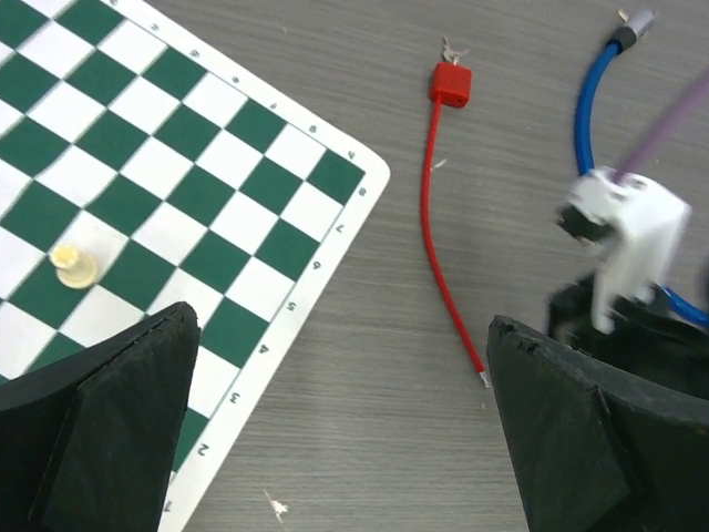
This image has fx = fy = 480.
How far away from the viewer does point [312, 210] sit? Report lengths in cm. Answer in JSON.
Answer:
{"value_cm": 37.1}
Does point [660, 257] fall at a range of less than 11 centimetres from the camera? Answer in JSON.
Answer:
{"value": false}
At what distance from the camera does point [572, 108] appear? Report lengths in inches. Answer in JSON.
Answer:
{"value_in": 18.9}
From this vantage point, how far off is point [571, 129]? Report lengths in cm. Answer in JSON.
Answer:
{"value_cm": 47.2}
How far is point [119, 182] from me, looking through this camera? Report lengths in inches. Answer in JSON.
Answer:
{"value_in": 13.3}
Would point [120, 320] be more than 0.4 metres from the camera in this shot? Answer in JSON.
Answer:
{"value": false}
